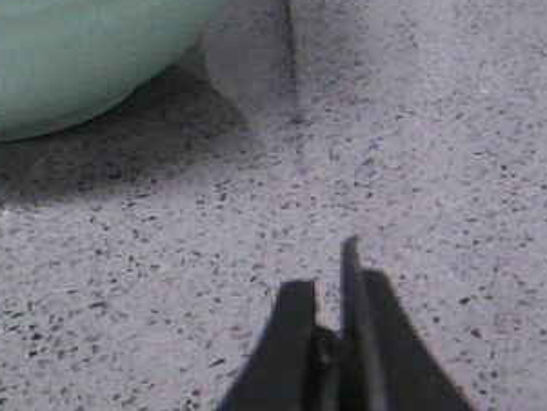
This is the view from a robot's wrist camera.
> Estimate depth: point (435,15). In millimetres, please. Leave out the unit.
363
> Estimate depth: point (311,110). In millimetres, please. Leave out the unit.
306
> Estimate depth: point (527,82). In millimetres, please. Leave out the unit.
308
